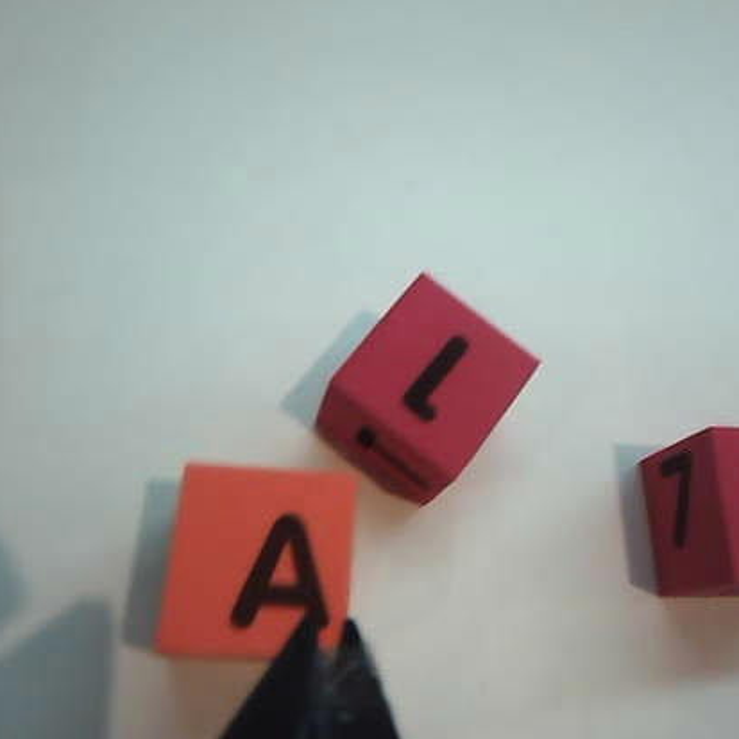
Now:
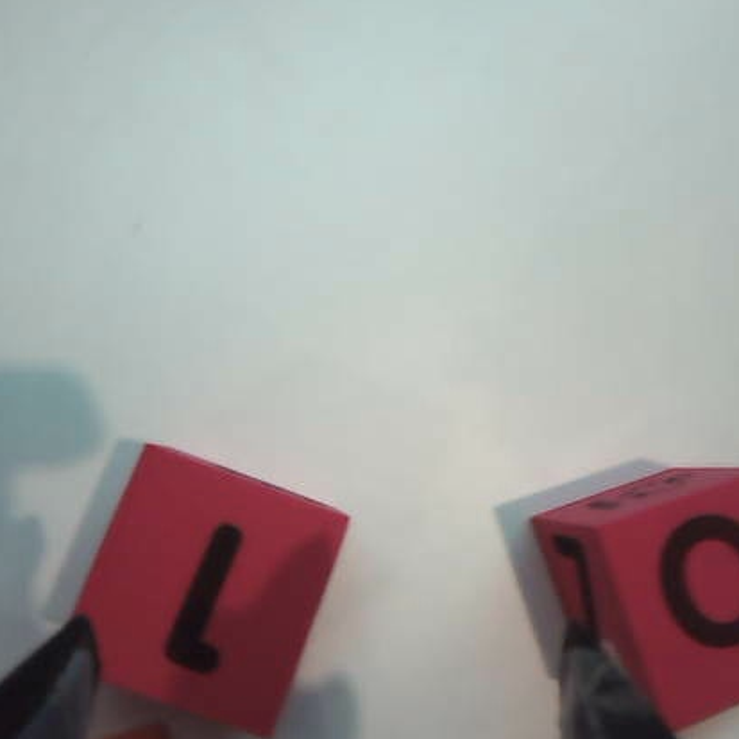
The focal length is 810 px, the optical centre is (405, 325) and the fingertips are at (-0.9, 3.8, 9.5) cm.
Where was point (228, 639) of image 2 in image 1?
[445, 406]
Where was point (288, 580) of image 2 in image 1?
[493, 384]
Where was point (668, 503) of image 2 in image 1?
out of view
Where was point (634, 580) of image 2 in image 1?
[731, 470]
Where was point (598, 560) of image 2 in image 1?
[704, 454]
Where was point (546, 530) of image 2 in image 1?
[654, 463]
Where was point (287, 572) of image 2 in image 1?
[493, 378]
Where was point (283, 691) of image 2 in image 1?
[469, 455]
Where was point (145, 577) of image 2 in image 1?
[401, 350]
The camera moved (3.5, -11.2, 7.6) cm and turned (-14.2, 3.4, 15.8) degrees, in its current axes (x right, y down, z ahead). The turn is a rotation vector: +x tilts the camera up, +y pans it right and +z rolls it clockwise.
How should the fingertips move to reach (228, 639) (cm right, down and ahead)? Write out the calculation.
Same point in image 1: (445, 406)
Lens distortion: small
Corrected for the turn = (445, 406) rotated by (14.2, -3.4, -15.8) degrees = (390, 199)
Parallax in y = 199 - 639 = -440 px
Pixels from centre = 199 - 325 = -126 px
Depth = (focal length * move down - pixels from centre * move ahead) / parallax = (810 * (-11.2) - (-126) * 7.6) / (-440) = (-9072 - (-957.6)) / (-440) = -8114.4 / (-440) = 18.4 cm
Right of the camera = (x - centre x) * depth / focal length = (228 - 405) * 18.4 / 810 = -4.0 cm
Down from the camera = (y - centre y) * depth / focal length = (639 - 325) * 18.4 / 810 = 7.1 cm
Offset = (right, down, depth) - fingertips = (-4.0, 7.1, 18.4) - (-0.9, 3.8, 9.5) = (-3.1, 3.3, 8.9) cm
Would the fingertips close on that exact spot? no
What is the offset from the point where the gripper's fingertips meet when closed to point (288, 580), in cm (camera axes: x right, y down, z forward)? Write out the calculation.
Same point in image 1: (493, 384)
Lens distortion: small
Corrected for the turn = (493, 384) rotated by (14.2, -3.4, -15.8) degrees = (431, 164)
Parallax in y = 164 - 580 = -416 px
Pixels from centre = 164 - 325 = -161 px
Depth = (focal length * move down - pixels from centre * move ahead) / parallax = (810 * (-11.2) - (-161) * 7.6) / (-416) = (-9072 - (-1223.6)) / (-416) = -7848.4 / (-416) = 18.9 cm
Right of the camera = (x - centre x) * depth / focal length = (288 - 405) * 18.9 / 810 = -2.7 cm
Down from the camera = (y - centre y) * depth / focal length = (580 - 325) * 18.9 / 810 = 6.0 cm
Offset = (right, down, depth) - fingertips = (-2.7, 6.0, 18.9) - (-0.9, 3.8, 9.5) = (-1.8, 2.2, 9.4) cm
Would the fingertips close on that exact spot? no
